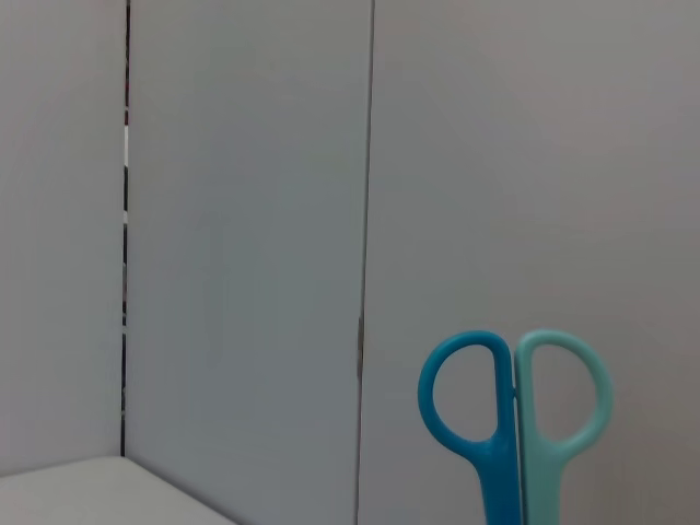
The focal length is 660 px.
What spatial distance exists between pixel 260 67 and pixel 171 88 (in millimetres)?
160

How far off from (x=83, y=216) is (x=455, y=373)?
50.1cm

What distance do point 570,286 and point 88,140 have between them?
1.889 feet

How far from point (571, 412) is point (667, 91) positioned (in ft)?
0.564

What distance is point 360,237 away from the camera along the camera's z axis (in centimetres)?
48.2

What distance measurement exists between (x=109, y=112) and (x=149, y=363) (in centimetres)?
28.4

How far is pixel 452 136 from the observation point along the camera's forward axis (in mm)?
411

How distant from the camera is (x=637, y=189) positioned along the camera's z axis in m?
0.329

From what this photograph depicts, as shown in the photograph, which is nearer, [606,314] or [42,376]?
[606,314]

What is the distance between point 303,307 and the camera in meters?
0.536

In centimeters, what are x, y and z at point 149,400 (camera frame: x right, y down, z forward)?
(-23.2, 15.3, 74.4)

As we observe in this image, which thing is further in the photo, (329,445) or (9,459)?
(9,459)

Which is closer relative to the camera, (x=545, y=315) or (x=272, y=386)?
(x=545, y=315)

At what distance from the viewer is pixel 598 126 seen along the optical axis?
341mm

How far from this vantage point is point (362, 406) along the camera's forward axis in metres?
0.489

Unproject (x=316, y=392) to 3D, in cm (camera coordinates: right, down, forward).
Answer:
(-3.2, 10.2, 52.9)

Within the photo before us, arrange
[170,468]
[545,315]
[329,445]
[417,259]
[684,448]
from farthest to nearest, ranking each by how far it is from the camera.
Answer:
[170,468] > [329,445] > [417,259] > [545,315] > [684,448]

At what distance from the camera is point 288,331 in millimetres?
552

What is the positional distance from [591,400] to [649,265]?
0.079m

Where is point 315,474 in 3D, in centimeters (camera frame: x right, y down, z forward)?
(-3.3, 16.8, 53.3)

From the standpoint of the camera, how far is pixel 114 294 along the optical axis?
2.539ft

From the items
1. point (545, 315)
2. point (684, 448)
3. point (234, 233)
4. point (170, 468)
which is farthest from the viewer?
point (170, 468)

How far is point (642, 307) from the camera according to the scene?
330 mm
